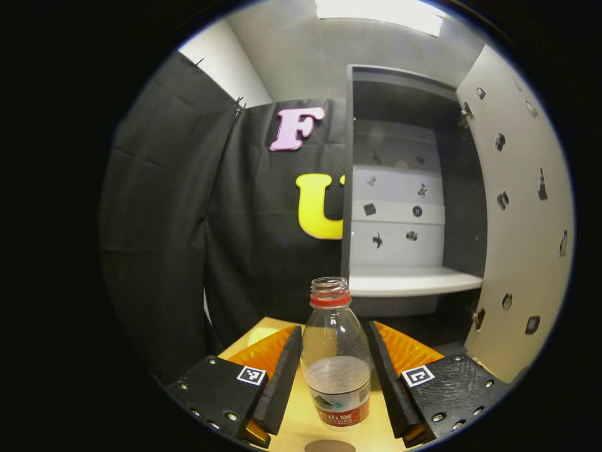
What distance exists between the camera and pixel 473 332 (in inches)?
10.48

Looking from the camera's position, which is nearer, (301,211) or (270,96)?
(301,211)

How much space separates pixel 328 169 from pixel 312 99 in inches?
26.06

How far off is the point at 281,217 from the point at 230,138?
0.79 metres

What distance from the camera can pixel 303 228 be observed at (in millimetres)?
842

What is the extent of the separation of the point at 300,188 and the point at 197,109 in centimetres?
92.3

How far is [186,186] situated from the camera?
0.94 meters

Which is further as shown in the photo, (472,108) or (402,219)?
(402,219)

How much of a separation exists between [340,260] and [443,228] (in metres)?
0.42

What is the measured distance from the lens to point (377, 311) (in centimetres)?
59.1

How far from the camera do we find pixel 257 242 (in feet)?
2.98

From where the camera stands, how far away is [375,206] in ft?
2.04

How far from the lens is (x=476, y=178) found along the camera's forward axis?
0.36m

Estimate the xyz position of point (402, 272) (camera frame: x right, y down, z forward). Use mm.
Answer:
(277, 146, 485)

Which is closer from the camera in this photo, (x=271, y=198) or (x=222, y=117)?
(x=271, y=198)

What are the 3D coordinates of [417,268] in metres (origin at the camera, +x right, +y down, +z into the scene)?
(0.369, 0.156, 0.544)

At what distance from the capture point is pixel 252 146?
1069mm
